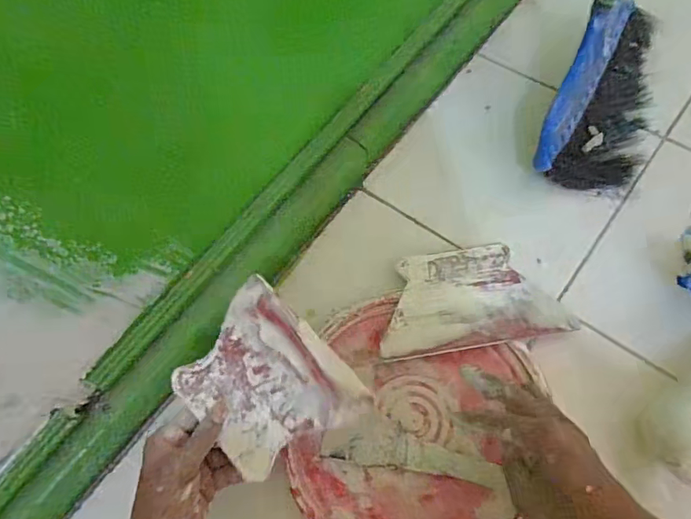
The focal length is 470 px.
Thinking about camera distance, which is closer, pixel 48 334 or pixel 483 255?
pixel 48 334

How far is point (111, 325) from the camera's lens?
47.8 cm

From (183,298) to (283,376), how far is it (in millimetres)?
165

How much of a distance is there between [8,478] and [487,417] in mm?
466

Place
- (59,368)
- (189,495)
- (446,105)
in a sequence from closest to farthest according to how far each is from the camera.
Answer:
1. (189,495)
2. (59,368)
3. (446,105)

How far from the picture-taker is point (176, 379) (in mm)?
458

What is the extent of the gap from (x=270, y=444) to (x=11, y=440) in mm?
252

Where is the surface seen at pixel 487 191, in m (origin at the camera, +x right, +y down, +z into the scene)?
(0.200, -0.096, 0.664)

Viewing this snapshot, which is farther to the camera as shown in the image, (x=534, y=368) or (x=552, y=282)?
(x=552, y=282)

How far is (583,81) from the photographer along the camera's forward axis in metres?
0.572

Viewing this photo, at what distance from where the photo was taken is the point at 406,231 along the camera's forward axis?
0.605 meters

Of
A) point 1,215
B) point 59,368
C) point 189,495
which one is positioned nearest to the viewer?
point 1,215

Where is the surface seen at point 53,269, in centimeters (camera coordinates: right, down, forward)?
(-23.9, 0.8, 38.7)

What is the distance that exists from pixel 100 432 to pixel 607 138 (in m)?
0.724

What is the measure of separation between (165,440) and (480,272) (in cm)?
38.7

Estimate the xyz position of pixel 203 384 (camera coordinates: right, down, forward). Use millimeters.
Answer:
(-136, 119, 453)

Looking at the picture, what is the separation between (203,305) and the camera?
559 mm

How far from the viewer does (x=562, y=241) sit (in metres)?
0.595

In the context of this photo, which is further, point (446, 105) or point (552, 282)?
point (446, 105)

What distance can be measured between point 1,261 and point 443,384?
0.432 m

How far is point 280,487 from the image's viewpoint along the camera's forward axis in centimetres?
52.2

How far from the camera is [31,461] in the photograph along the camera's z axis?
478 millimetres

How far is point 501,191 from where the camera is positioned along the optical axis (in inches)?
25.81
